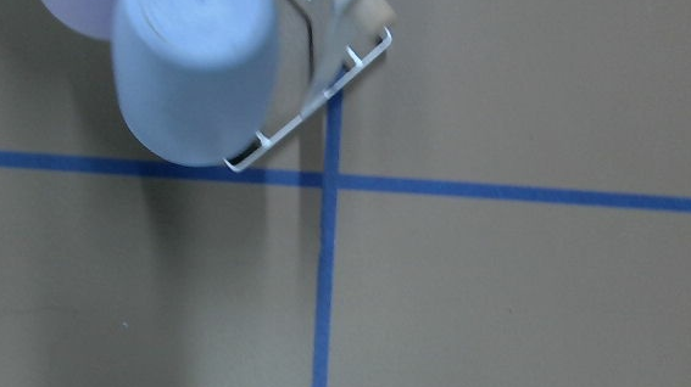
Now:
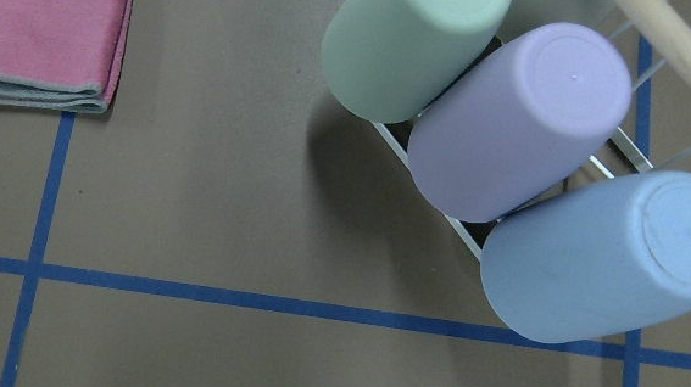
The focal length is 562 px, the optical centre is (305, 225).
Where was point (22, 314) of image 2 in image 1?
out of view
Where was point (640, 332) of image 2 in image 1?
[337, 160]
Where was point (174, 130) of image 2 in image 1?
out of view
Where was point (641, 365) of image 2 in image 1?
[339, 191]
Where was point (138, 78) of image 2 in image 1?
out of view
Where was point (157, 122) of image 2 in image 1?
out of view
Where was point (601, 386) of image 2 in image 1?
[299, 213]
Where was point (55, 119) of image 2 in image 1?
out of view
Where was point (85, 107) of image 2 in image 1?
out of view
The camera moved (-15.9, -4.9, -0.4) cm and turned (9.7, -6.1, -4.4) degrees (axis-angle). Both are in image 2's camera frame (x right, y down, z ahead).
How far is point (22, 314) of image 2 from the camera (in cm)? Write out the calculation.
Same point in image 1: out of view, so can't triangulate
Estimated depth ≈ 37.5 cm
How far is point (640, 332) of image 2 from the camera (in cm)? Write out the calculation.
Same point in image 1: (337, 160)
Lens distortion: small
Without the rotation = (337, 160) rotated by (-9.7, 6.1, 4.4) degrees = (399, 260)
Parallax in x = 399 - 640 = -241 px
Pixels from centre = 399 - 305 = 94 px
Depth = (focal length · move right - pixels from centre · move ahead) / parallax = (562 · (-15.9) - 94 · (-0.4)) / (-241) = (-8935.8 - (-37.6)) / (-241) = -8898.2 / (-241) = 36.9 cm
